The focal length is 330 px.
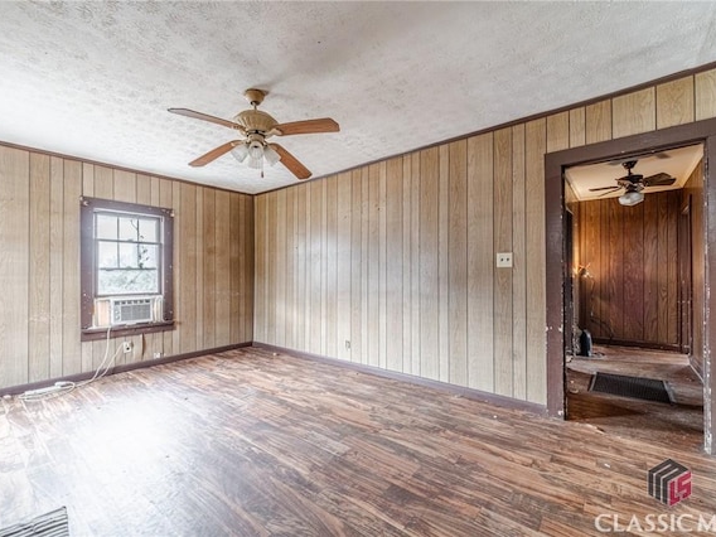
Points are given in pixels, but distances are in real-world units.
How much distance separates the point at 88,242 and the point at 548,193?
16.6 feet

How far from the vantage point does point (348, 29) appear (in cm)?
192

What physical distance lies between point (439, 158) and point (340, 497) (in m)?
3.19

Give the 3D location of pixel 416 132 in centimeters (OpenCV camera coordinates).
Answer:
(58, -135, 337)

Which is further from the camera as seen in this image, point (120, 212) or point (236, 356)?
point (236, 356)

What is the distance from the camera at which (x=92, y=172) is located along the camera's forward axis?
13.2 ft

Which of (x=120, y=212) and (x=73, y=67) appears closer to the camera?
(x=73, y=67)

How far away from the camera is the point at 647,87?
256 centimetres

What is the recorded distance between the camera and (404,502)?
1.84m

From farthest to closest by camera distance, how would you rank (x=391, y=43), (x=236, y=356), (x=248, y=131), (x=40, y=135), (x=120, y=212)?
(x=236, y=356)
(x=120, y=212)
(x=40, y=135)
(x=248, y=131)
(x=391, y=43)

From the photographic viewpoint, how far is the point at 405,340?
392 centimetres

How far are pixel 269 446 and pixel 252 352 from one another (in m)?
3.13

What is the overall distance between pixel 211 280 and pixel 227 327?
0.82 meters

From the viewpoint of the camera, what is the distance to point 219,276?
5326 millimetres

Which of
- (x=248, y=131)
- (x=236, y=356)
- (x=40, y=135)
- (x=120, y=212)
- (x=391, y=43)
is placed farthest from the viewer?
(x=236, y=356)

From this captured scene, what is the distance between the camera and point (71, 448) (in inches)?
93.0

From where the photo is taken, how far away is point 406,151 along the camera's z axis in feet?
12.7

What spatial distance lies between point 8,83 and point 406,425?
3.98 metres

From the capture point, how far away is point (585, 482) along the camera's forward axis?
2.03 metres

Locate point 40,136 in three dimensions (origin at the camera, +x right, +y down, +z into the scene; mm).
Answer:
(-3196, -1324, 3274)

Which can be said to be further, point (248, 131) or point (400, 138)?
point (400, 138)

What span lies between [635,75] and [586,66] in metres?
0.43

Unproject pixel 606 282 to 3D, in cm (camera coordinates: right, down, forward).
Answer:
(444, 26, 614)
